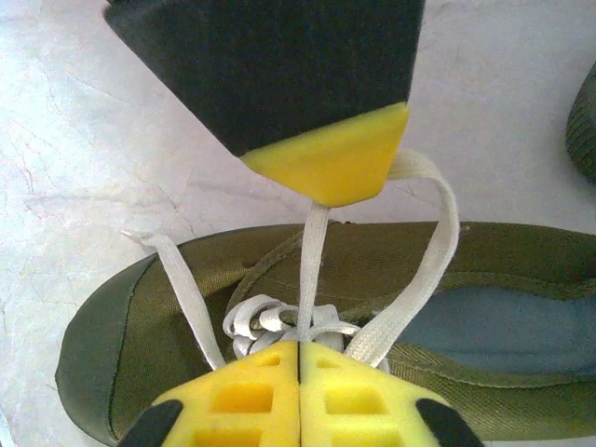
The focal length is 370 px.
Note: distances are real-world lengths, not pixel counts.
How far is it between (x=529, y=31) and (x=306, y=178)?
0.243m

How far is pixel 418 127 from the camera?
0.225 meters

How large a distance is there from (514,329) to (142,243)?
200 millimetres

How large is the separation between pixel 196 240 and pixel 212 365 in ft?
0.220

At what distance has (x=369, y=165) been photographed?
82 mm

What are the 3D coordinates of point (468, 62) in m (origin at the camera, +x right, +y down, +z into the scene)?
(0.114, -0.105, 0.236)

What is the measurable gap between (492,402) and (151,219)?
0.684 feet

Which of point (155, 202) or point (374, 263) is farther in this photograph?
point (155, 202)

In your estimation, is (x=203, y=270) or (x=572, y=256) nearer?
(x=572, y=256)

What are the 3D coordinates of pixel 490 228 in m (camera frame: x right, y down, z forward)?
(0.080, 0.002, 0.148)

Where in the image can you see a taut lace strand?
(314, 265)

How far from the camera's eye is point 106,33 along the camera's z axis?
1.086 ft

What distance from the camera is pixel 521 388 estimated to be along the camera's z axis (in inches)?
5.06

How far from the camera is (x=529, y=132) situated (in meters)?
0.208

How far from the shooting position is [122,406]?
0.509 ft

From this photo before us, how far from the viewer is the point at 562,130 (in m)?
0.205

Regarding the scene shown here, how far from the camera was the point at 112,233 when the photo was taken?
241mm

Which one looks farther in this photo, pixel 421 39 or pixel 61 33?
pixel 61 33
